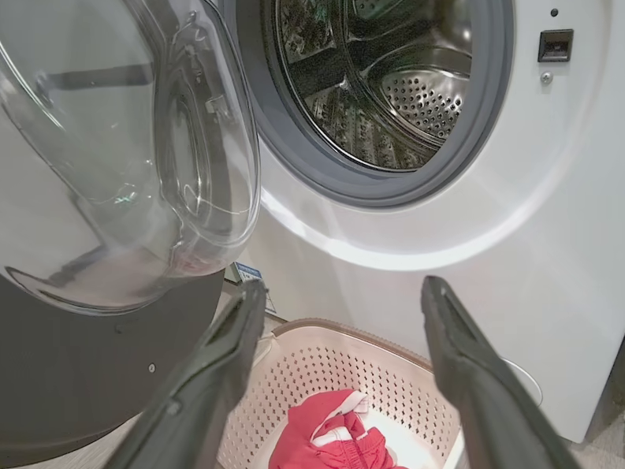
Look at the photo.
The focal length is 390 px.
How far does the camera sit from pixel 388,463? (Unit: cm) 44.5 cm
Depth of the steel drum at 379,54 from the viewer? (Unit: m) 0.725 m
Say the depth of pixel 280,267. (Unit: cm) 64.7 cm
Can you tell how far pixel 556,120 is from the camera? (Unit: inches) 11.5 in
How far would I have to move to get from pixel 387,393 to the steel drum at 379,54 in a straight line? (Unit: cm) 59.7 cm
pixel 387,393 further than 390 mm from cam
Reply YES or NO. YES
